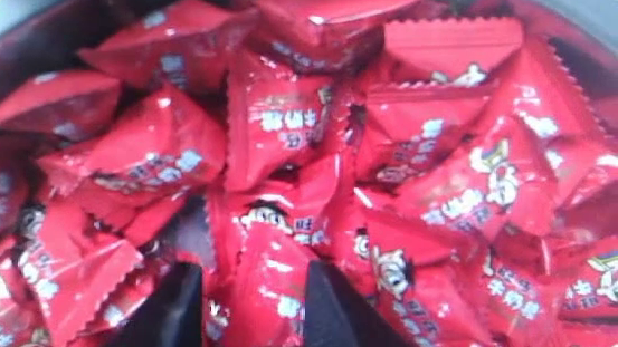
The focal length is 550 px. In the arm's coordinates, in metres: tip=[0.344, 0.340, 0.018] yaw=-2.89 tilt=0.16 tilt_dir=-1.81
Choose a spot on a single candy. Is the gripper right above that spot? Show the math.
Single candy: pixel (264, 301)
Where the gripper would land: (254, 289)
Gap right in the image ~ 0.002 m
Gap up in the image ~ -0.003 m
Image right, in the arm's axes = (cos(yaw), sin(yaw)) = (cos(-2.89), sin(-2.89)) = (-0.969, -0.249)
Image up, in the arm's axes = (-sin(yaw), cos(yaw)) = (0.249, -0.969)
Move = gap right * image right + gap up * image up = 0.002 * (-0.969, -0.249) + (-0.003) * (0.249, -0.969) = (-0.003, 0.002) m
Goal = tip + move = (0.344, 0.340) + (-0.003, 0.002) = (0.341, 0.342) m
Length of the move = sqrt((-0.003)**2 + 0.002**2) = 0.004 m
Lined up (within 0.02 m)? 0.004 < 0.02, so yes
